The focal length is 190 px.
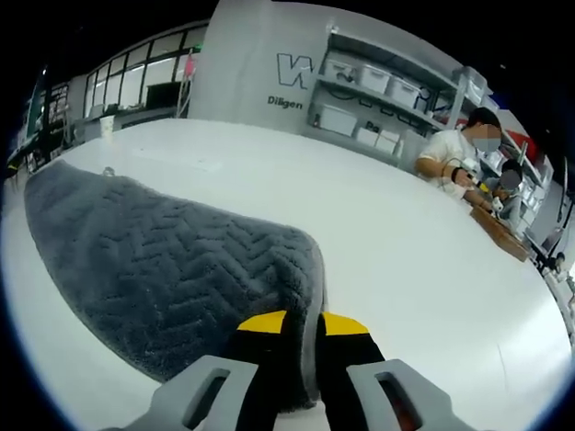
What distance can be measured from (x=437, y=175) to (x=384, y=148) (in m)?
1.32

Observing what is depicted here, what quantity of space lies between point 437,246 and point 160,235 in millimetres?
385

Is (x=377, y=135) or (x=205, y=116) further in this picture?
(x=205, y=116)

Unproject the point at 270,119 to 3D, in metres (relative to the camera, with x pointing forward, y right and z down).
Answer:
(2.364, -0.230, -1.273)

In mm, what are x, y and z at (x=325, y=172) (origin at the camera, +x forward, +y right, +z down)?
(432, 85, -99)

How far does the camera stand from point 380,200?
1.194 feet

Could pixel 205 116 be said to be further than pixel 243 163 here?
Yes

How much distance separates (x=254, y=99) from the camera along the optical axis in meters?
2.23

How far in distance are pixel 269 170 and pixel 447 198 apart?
0.81 m

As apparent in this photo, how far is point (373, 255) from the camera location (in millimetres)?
206

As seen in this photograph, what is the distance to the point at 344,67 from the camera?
1506 mm

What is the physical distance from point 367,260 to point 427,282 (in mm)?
86

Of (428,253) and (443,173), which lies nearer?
(428,253)

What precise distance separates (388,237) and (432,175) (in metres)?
0.90

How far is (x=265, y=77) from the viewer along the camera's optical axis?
2.06 metres

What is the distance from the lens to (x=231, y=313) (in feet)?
0.35

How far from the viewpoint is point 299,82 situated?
2053mm

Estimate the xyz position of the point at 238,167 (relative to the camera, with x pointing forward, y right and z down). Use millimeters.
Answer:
(348, -91, -89)

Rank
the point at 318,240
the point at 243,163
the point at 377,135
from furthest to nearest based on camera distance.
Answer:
the point at 377,135
the point at 243,163
the point at 318,240

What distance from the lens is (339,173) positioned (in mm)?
458

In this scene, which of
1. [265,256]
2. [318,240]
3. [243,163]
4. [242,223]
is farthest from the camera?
[243,163]

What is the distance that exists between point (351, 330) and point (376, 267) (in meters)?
0.12

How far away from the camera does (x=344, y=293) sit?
151 millimetres
